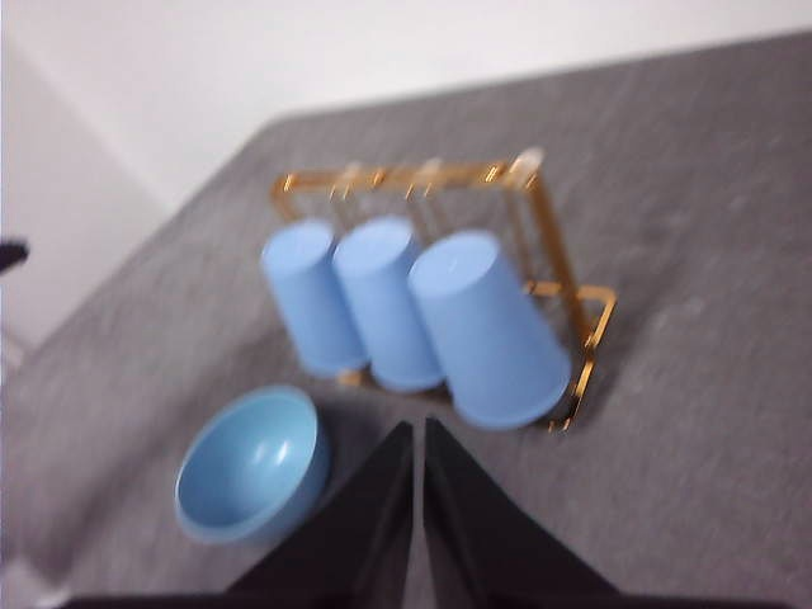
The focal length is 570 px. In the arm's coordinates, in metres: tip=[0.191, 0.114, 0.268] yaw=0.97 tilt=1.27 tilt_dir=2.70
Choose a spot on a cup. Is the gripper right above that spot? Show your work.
Cup: at (505, 364)
Where the gripper would land: below the picture
Offset right in the picture ≈ -0.017 m
Offset up in the picture ≈ 0.161 m
Picture right, in the arm's axes = (cos(yaw), sin(yaw)) = (cos(0.97), sin(0.97)) = (0.565, 0.825)
Picture up, in the arm's axes = (-sin(yaw), cos(yaw)) = (-0.825, 0.565)
Move = offset right * picture right + offset up * picture up = -0.017 * (0.565, 0.825) + 0.161 * (-0.825, 0.565) = (-0.142, 0.077) m
Goal = tip + move = (0.191, 0.114) + (-0.142, 0.077) = (0.049, 0.191) m
Distance to move = sqrt((-0.142)^2 + 0.077^2) = 0.162 m
Lined up (within 0.02 m)? 0.162 >= 0.02, so no
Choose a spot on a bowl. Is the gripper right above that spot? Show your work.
Bowl: at (251, 476)
Where the gripper would land: below the picture
Offset right in the picture ≈ -0.255 m
Offset up in the picture ≈ 0.188 m
Picture right, in the arm's axes = (cos(yaw), sin(yaw)) = (cos(0.97), sin(0.97)) = (0.565, 0.825)
Picture up, in the arm's axes = (-sin(yaw), cos(yaw)) = (-0.825, 0.565)
Move = offset right * picture right + offset up * picture up = -0.255 * (0.565, 0.825) + 0.188 * (-0.825, 0.565) = (-0.299, -0.104) m
Goal = tip + move = (0.191, 0.114) + (-0.299, -0.104) = (-0.108, 0.010) m
Distance to move = sqrt((-0.299)^2 + (-0.104)^2) = 0.317 m
Lined up (within 0.02 m)? 0.317 >= 0.02, so no
